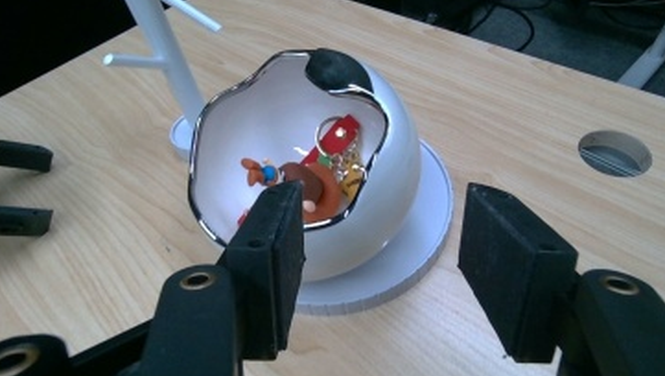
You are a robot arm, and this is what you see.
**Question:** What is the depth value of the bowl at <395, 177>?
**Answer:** Maybe 0.188 m.

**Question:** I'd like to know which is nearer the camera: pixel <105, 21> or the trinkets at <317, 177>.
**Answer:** The trinkets at <317, 177> is nearer the lens.

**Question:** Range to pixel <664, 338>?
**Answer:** 0.053 m, roughly.

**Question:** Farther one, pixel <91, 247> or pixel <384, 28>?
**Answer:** Probably pixel <384, 28>.

